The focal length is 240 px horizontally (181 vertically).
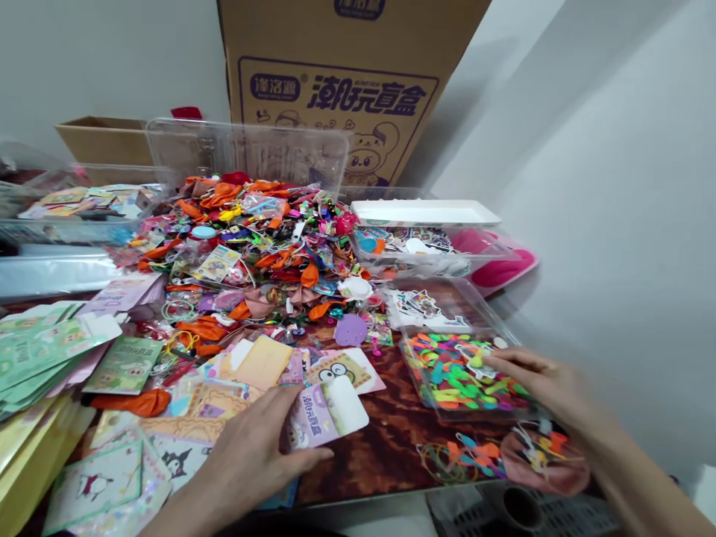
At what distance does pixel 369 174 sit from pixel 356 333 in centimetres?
66.9

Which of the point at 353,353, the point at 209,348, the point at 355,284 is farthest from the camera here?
the point at 355,284

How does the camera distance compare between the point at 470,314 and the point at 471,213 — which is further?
the point at 471,213

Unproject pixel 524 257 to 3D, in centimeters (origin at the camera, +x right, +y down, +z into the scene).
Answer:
(47.5, -4.4, 87.1)

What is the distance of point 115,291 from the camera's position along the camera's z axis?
12.72 inches

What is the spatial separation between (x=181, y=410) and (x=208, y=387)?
0.04m

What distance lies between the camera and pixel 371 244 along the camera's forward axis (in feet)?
1.89

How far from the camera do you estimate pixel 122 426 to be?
0.23 m

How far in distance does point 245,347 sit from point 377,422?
23.4 cm

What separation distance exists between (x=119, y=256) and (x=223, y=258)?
227 mm

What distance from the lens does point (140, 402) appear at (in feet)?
0.82

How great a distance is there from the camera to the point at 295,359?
370 mm

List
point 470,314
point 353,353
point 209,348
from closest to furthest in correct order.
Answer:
point 209,348 → point 353,353 → point 470,314

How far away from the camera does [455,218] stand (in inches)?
28.25

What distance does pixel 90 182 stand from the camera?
56.6 centimetres

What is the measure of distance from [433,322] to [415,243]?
25.6 cm

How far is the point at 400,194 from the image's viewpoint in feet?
2.87

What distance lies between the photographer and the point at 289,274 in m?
0.45

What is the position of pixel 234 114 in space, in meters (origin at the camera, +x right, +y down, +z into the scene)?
(-0.291, -0.492, 0.499)

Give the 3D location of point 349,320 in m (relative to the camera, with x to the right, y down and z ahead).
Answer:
(-0.020, 0.135, 0.473)

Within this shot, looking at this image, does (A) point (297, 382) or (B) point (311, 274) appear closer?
(A) point (297, 382)

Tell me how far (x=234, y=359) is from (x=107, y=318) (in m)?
0.20
